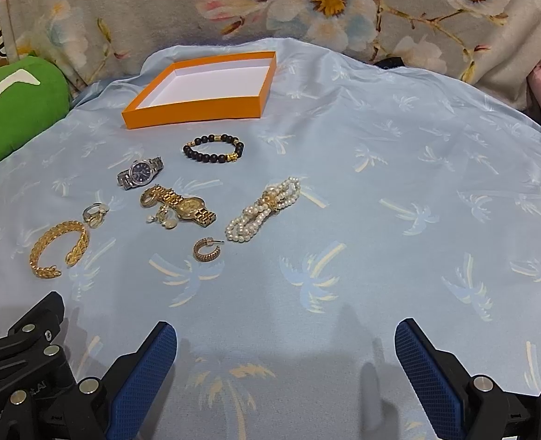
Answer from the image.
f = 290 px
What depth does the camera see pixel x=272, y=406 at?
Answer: Approximately 4.3 in.
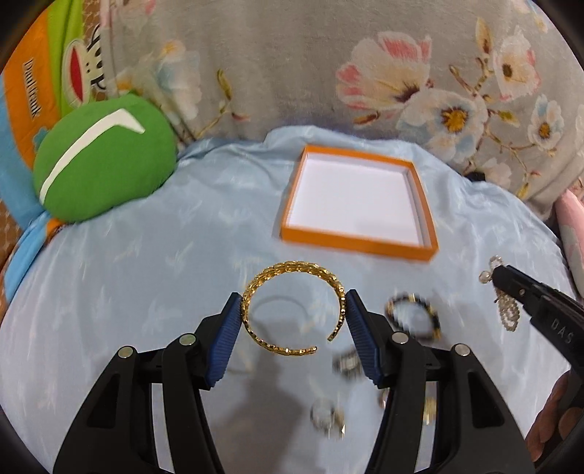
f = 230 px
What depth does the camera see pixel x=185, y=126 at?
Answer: Approximately 17.0 in.
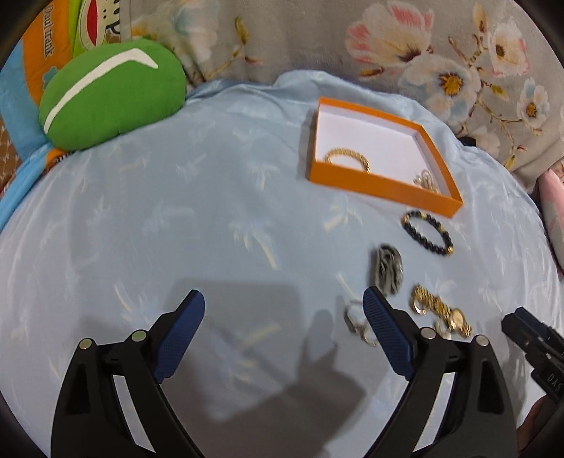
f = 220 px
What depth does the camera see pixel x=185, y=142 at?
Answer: Approximately 10.5 in.
